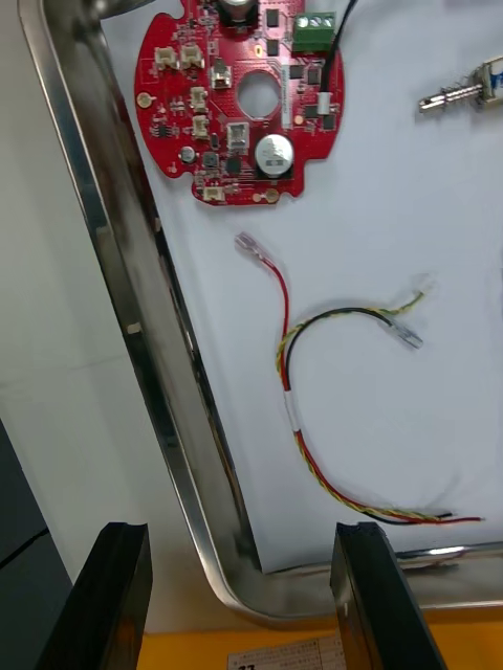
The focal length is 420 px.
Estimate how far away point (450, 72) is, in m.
0.17
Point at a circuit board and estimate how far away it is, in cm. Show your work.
Position in the image: (188, 85)
Endpoints: (136, 102), (343, 102)
Apparent size = 343 − 136 = 207 px
Real size ≈ 8.9 cm
Distance from the camera = focal length × real size / apparent size = 420 × 8.9 / 207 = 18.1 cm
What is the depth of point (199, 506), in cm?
20.8
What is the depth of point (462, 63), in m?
0.17
